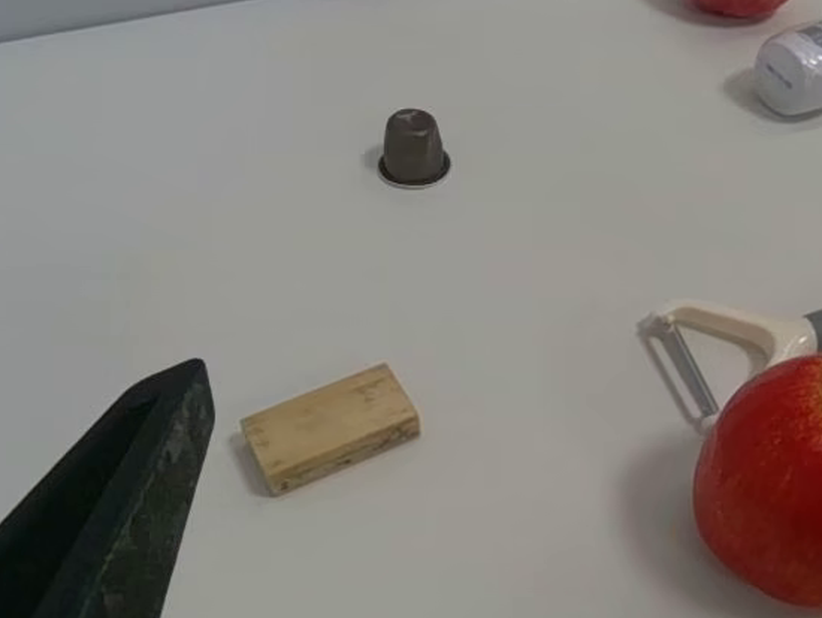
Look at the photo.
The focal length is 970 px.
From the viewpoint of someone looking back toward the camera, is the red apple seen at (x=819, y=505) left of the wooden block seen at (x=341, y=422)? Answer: yes
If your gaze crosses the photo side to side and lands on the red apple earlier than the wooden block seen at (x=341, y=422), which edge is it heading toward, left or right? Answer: left
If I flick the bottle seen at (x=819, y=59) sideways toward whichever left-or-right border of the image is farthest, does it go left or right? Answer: left
